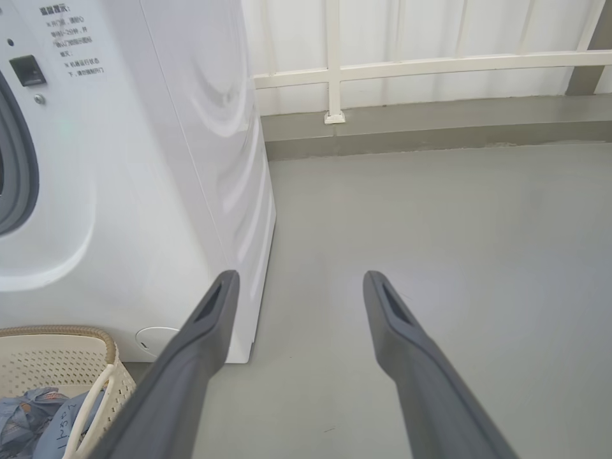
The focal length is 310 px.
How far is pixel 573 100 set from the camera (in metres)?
1.06

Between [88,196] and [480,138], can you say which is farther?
[480,138]

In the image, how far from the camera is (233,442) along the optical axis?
420 mm

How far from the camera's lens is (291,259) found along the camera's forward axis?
68.8 cm

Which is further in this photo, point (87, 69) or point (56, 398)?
point (56, 398)

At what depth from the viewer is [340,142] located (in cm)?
101.3

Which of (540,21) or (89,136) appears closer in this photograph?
(89,136)

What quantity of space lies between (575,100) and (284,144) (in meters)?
0.98

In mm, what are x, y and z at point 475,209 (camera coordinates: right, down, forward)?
(399, -47, 763)

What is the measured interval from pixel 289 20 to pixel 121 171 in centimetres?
87.7

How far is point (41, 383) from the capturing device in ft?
1.61

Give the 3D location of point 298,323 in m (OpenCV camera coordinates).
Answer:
(-0.013, 0.166, 0.560)

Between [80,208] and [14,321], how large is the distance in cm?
28.6

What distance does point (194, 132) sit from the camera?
0.31 meters

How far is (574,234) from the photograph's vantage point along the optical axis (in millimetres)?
665

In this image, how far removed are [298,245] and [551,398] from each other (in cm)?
49.4

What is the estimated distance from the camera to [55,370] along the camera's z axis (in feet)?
1.56

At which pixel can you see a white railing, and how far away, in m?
(456, 64), 0.952 m
